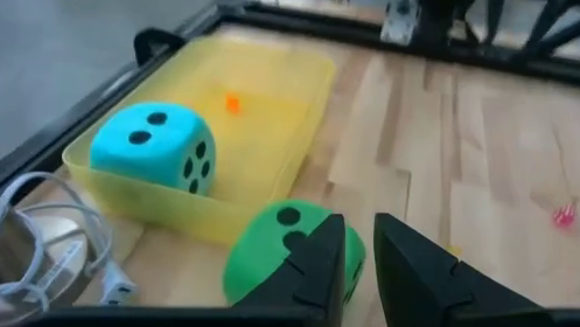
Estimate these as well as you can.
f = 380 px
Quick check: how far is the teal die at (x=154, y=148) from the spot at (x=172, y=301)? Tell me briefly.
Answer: They're about 0.12 m apart.
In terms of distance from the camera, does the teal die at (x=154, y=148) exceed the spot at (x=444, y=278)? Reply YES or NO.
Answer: YES.
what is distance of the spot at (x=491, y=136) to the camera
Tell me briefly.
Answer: About 0.46 m.
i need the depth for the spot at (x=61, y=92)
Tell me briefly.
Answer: It's about 2.11 m away.
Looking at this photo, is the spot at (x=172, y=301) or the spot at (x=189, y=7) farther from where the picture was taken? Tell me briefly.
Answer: The spot at (x=189, y=7) is further away.
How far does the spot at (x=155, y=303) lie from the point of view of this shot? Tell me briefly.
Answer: The depth is 0.30 m.
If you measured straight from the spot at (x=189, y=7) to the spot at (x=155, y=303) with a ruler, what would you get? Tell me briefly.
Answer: Roughly 3.05 m.
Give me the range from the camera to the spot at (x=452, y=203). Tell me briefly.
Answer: Approximately 0.37 m.
